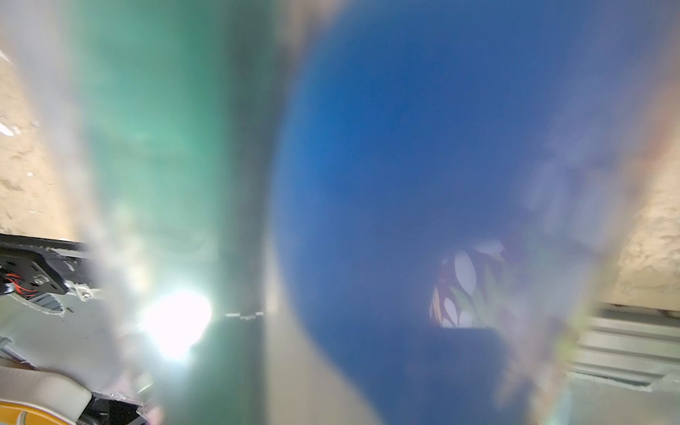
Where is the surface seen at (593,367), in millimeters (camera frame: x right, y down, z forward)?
(262, 150, 245)

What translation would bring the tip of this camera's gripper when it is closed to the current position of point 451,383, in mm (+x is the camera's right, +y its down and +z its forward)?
(97, 88, 111)

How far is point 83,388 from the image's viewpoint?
60.7cm

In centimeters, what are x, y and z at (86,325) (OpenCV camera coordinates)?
(-42.4, 17.9, 40.1)

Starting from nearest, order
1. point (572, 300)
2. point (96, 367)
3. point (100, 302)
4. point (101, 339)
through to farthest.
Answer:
point (572, 300) < point (100, 302) < point (101, 339) < point (96, 367)

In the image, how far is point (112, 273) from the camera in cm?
30.0

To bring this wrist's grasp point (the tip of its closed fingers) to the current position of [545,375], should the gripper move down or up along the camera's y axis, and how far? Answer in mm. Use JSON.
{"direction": "down", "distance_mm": 114}

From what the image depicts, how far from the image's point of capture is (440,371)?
22.4 cm

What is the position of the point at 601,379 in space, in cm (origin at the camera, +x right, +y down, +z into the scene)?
(27.9, 16.7, 25.3)

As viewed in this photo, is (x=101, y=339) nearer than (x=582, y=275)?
No

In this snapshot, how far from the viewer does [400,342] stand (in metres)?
0.086

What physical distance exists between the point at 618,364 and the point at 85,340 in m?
0.775

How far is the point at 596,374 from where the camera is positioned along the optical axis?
25.1 centimetres

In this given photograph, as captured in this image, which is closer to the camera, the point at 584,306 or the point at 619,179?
the point at 619,179

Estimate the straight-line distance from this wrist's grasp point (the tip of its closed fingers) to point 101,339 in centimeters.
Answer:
55.5

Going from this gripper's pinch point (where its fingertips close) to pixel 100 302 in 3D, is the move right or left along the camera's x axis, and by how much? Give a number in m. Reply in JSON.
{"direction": "left", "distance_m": 0.347}

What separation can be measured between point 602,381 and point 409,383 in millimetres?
343

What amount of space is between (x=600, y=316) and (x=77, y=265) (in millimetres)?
577

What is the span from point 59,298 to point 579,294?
65.1cm

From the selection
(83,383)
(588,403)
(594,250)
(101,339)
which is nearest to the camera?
(594,250)

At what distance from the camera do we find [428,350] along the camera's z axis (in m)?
0.218

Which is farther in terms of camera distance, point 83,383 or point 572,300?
point 83,383

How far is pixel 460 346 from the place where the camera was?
0.212 metres

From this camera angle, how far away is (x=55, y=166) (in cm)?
22.1

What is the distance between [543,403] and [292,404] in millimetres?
304

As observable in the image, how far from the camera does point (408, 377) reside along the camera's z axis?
7.1 cm

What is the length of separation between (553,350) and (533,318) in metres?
0.045
